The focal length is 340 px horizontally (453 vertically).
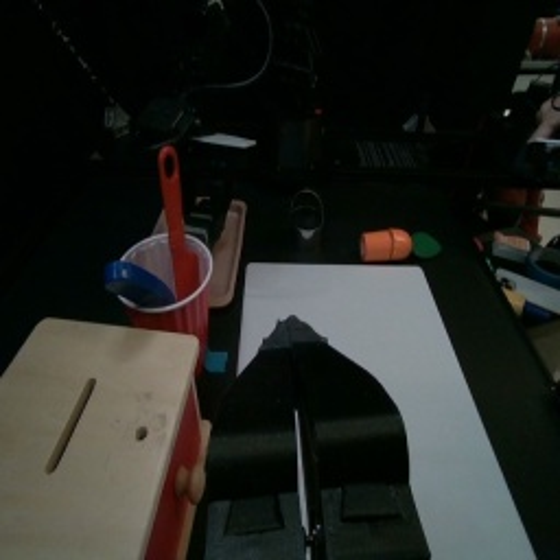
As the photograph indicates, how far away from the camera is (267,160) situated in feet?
2.482

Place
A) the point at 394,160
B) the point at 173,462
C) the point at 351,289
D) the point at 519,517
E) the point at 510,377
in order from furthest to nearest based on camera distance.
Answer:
the point at 394,160 > the point at 351,289 > the point at 510,377 > the point at 519,517 > the point at 173,462

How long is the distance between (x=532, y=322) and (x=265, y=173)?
63.3cm

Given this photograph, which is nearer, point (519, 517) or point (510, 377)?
point (519, 517)

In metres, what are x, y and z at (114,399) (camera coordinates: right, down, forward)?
(-0.123, 0.065, 0.246)

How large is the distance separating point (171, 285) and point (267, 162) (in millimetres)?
428

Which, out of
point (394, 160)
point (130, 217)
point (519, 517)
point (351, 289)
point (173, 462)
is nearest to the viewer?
point (173, 462)

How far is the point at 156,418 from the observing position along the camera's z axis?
0.782 ft

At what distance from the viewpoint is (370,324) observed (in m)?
0.476

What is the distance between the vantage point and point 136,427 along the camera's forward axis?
0.234 metres

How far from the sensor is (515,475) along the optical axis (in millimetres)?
346

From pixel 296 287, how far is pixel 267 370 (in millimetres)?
417

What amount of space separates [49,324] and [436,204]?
672mm

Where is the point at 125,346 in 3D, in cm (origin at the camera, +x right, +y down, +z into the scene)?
(-12.8, 4.0, 27.6)

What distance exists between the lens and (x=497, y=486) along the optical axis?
33.9 centimetres

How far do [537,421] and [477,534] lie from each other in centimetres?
14.5

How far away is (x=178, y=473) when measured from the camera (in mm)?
262

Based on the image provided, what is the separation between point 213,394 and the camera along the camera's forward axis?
0.395 m

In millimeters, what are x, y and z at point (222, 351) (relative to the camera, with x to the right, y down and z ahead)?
(-77, 68, 438)

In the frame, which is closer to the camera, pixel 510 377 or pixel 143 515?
pixel 143 515

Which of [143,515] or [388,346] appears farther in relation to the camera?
[388,346]

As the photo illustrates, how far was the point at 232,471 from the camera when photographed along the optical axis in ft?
0.244
